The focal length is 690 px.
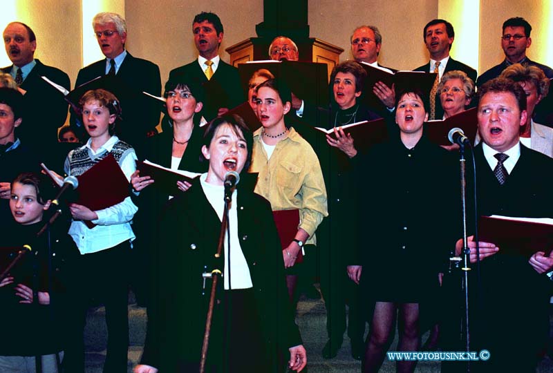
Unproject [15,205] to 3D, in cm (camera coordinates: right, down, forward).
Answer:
(-136, 10, 362)

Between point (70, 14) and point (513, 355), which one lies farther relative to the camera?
point (70, 14)

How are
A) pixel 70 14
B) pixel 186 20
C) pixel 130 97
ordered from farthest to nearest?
1. pixel 186 20
2. pixel 70 14
3. pixel 130 97

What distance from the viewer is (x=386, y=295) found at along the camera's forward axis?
11.2ft

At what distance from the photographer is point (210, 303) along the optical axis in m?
2.19

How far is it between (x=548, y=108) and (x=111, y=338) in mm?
3458

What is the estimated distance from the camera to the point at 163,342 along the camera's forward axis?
251cm

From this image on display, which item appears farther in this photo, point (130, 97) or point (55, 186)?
point (130, 97)

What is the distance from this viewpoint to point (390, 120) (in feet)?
14.9

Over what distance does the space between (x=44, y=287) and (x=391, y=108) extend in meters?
2.44

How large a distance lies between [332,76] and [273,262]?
225 centimetres

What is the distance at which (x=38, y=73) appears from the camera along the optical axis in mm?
5219

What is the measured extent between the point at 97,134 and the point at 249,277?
178 centimetres

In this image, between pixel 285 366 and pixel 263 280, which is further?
pixel 285 366

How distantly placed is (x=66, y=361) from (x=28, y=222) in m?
0.75

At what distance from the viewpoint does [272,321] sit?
267cm

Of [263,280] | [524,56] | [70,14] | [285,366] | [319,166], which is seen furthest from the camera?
[70,14]

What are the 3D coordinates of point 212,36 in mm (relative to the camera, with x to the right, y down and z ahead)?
(-507, -1186, 5500)

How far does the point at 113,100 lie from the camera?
13.6ft

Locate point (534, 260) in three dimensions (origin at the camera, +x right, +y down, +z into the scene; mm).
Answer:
(1075, 306, 2889)

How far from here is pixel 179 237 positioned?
2.62m

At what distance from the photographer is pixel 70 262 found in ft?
12.1

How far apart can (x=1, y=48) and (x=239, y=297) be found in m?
5.10
